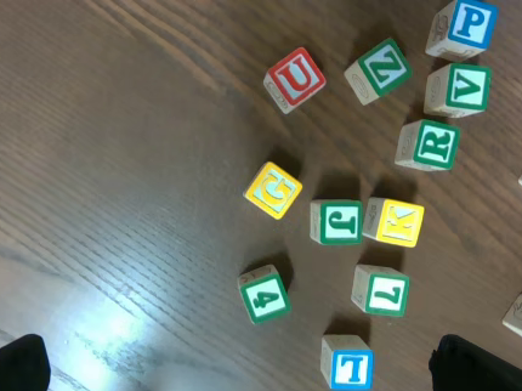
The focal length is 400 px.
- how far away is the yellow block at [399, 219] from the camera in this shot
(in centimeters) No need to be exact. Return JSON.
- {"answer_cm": 27}
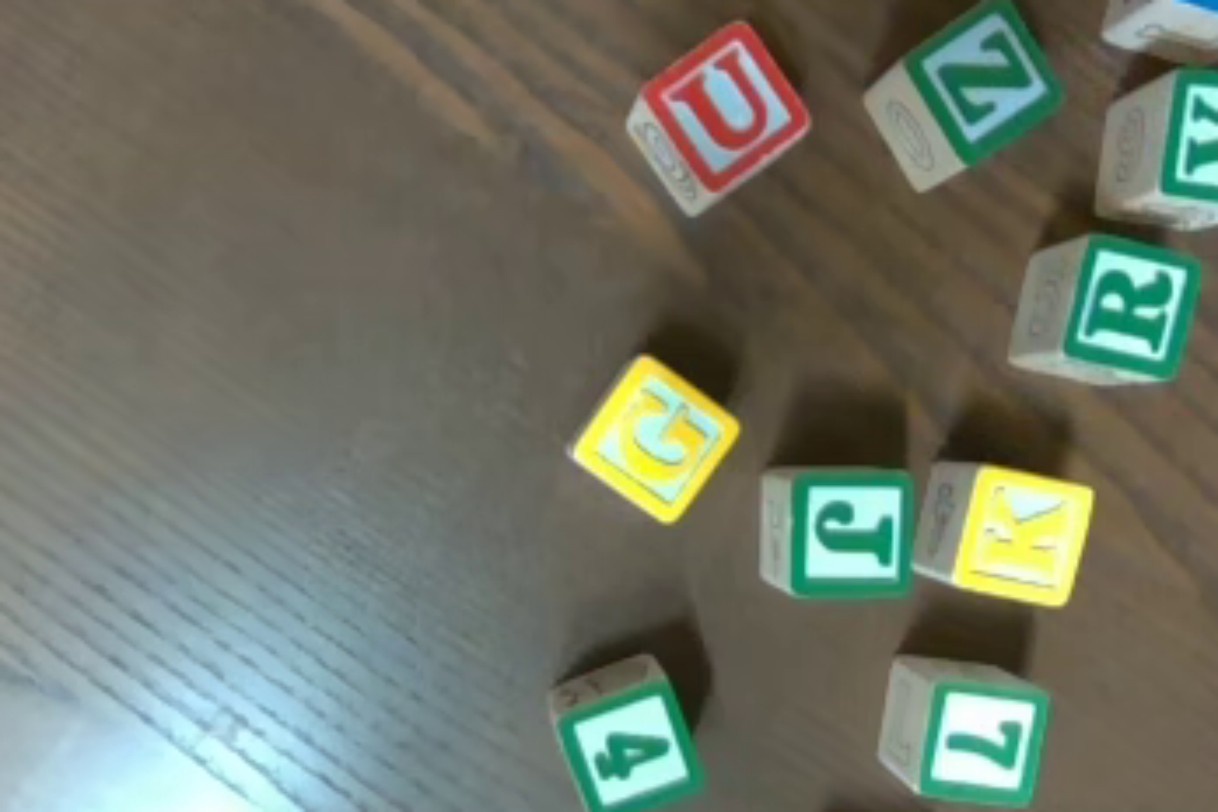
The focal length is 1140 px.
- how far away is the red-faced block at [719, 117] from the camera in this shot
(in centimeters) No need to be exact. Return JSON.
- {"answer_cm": 26}
